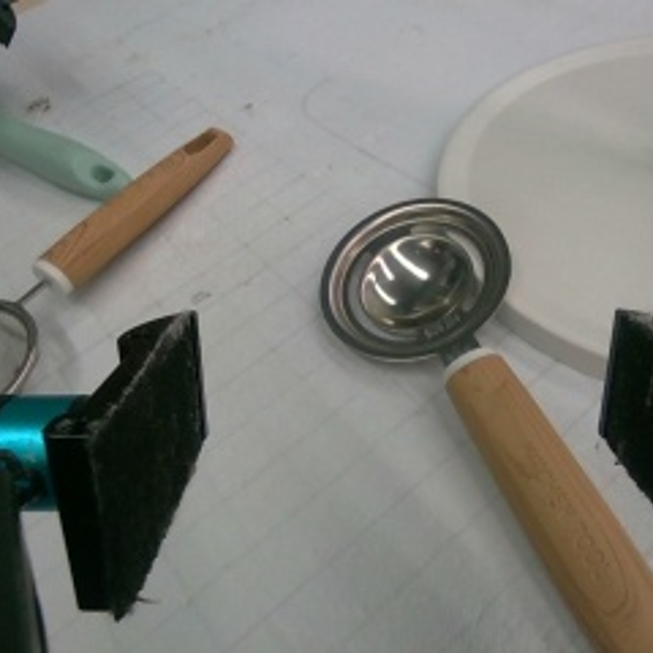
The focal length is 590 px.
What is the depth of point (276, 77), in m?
0.361
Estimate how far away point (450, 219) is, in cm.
23.3
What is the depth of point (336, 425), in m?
0.206
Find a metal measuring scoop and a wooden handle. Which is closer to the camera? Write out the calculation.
Metal measuring scoop: pixel (420, 278), depth ~ 22.5 cm
Wooden handle: pixel (548, 491), depth ~ 16.1 cm
Comparison: 16.1 < 22.5
Closer to the camera: wooden handle
